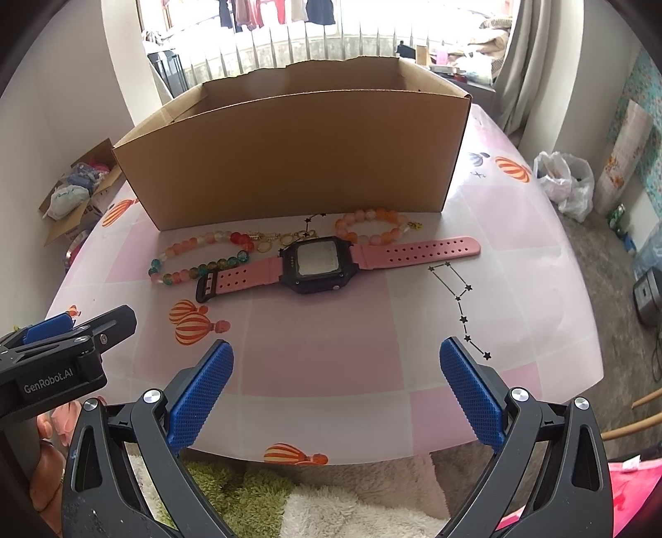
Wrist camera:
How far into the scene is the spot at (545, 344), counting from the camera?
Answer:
5.3in
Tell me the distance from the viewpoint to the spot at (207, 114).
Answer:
5.2in
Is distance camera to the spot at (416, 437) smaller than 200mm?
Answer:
yes
